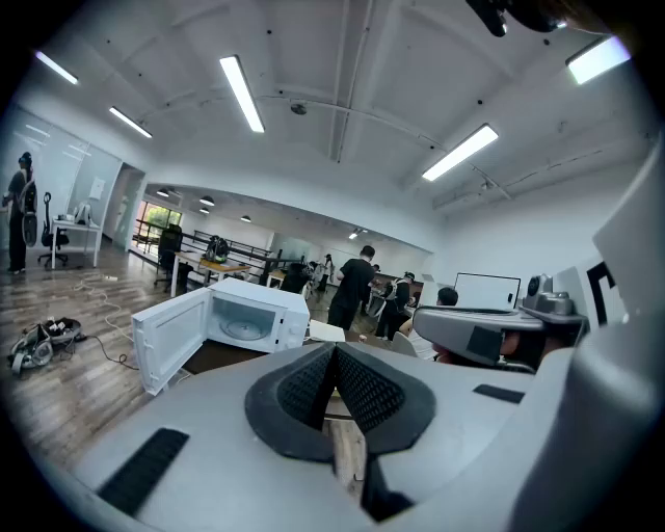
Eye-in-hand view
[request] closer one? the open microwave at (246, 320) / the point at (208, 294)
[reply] the point at (208, 294)
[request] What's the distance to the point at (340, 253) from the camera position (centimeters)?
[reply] roughly 544.5 centimeters
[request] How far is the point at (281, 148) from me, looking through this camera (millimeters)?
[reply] roughly 2783 millimeters
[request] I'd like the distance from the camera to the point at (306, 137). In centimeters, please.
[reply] roughly 257.3 centimeters
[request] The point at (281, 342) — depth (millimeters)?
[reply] roughly 608 millimeters
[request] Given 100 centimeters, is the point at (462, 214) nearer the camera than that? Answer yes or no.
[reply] no
